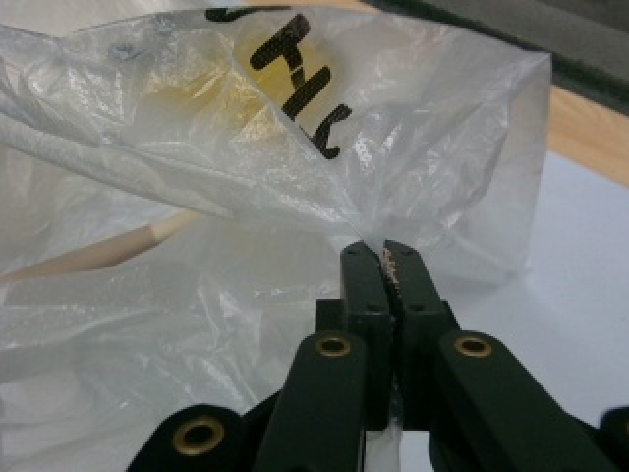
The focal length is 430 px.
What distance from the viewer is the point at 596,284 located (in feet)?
0.945

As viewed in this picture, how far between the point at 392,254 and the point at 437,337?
0.028 m

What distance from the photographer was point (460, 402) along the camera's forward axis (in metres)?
0.057

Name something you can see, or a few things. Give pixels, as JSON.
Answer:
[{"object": "film", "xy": [215, 128]}]

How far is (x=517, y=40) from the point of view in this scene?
4.215 feet

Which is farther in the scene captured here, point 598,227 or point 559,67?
point 559,67

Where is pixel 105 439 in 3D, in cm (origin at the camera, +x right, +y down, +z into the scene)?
(-11.2, 11.0, 23.4)

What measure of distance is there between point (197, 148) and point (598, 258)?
0.950ft

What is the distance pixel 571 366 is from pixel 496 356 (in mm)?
250

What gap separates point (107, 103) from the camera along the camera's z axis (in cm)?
15.7

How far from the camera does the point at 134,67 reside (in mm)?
156

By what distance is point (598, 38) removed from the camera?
4.115 feet

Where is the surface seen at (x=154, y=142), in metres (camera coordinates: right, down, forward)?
(-0.056, -0.033, 0.153)

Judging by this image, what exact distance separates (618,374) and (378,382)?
0.264 m

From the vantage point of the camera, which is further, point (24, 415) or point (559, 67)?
point (559, 67)

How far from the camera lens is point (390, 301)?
0.281 ft

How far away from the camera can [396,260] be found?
9.4 centimetres

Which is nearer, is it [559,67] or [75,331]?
[75,331]
